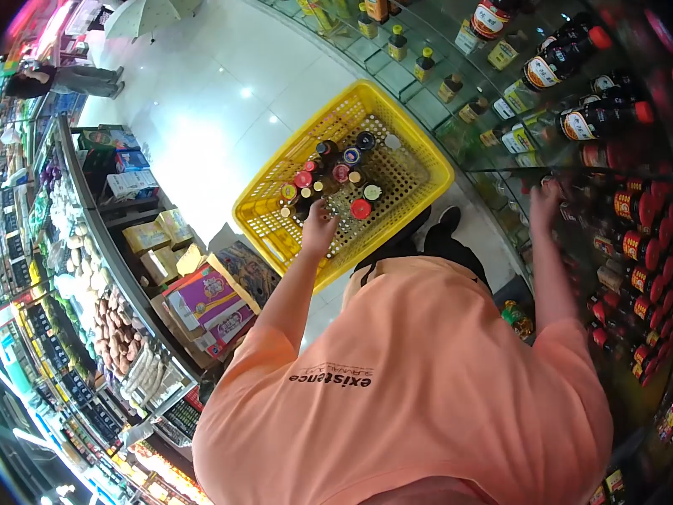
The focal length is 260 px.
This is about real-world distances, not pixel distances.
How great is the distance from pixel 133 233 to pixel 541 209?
2063 millimetres

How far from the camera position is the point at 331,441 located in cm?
18.2

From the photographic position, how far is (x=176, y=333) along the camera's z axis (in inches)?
44.67

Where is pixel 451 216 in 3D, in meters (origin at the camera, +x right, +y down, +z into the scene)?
(0.669, -0.214, 1.391)

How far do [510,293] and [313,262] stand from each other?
4.475 ft

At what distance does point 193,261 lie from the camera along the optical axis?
1403 millimetres

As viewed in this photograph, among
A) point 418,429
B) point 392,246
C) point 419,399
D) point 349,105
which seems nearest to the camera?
point 418,429

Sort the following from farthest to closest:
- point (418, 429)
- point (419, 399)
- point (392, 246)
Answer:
1. point (392, 246)
2. point (419, 399)
3. point (418, 429)

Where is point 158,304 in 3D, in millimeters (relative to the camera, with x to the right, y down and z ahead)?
(-1009, 287, 1194)

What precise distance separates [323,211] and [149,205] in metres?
2.07

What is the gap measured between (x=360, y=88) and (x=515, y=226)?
1096 mm

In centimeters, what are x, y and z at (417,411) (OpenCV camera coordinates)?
(7.5, 14.7, 19.8)

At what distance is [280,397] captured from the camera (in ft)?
0.77

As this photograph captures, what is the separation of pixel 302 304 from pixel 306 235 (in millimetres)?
174

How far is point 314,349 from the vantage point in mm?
303

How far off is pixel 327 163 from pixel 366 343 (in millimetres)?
756

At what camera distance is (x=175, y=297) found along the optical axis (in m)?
1.14

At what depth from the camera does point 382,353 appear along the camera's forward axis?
27.3cm

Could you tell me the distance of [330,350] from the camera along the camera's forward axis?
285 mm

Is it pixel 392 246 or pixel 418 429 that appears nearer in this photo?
pixel 418 429

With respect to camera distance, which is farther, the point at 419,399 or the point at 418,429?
the point at 419,399

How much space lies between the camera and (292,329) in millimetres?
490
